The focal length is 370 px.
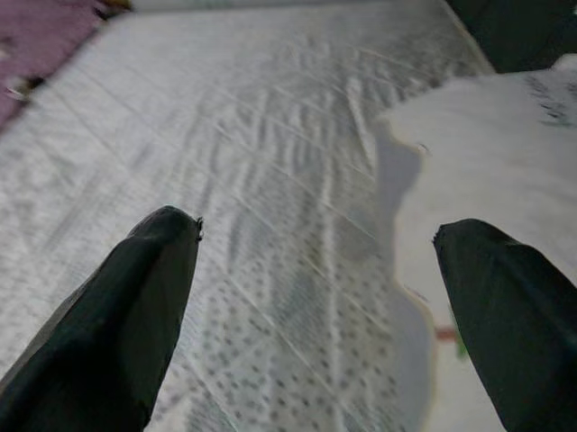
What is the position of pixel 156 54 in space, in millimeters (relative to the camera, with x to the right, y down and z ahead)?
(-359, -436, 1005)

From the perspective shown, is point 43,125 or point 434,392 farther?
point 43,125

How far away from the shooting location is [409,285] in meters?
0.351

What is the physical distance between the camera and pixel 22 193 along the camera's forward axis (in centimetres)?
64.2

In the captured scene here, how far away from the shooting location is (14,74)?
0.936 m

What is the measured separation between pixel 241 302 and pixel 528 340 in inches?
16.33

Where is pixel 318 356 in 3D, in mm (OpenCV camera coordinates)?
(34, 158, 410)

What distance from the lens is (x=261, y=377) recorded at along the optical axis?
1.304 feet

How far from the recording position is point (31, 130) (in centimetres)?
79.0

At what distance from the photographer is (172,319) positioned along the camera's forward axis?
0.270 feet

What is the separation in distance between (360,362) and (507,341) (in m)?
0.359

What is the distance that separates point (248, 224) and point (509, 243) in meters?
0.482

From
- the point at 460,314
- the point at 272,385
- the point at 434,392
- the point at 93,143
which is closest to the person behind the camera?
the point at 460,314

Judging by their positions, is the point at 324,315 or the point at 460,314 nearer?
the point at 460,314

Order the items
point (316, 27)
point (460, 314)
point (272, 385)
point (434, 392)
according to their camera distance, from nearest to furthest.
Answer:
1. point (460, 314)
2. point (434, 392)
3. point (272, 385)
4. point (316, 27)

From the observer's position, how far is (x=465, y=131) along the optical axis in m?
0.414

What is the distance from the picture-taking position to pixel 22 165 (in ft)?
2.309

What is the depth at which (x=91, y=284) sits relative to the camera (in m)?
0.064

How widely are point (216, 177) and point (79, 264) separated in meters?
0.242

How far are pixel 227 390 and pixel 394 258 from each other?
0.225 meters

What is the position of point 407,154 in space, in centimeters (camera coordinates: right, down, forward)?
(14.6, -7.4, 45.4)

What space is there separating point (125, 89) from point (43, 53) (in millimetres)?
352

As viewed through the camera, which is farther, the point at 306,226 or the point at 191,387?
the point at 306,226
